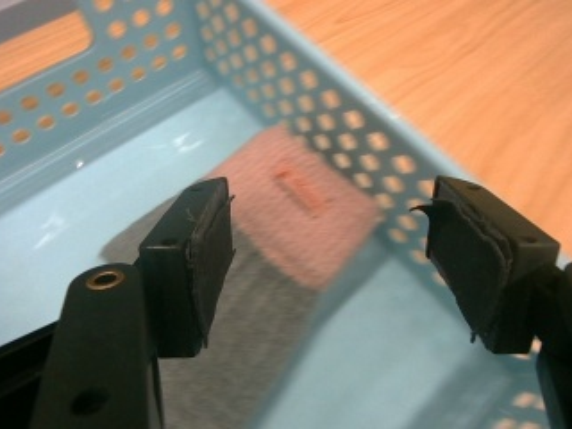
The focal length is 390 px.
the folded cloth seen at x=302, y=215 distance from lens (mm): 191
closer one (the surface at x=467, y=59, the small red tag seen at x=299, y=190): small red tag seen at x=299, y=190
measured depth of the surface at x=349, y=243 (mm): 187
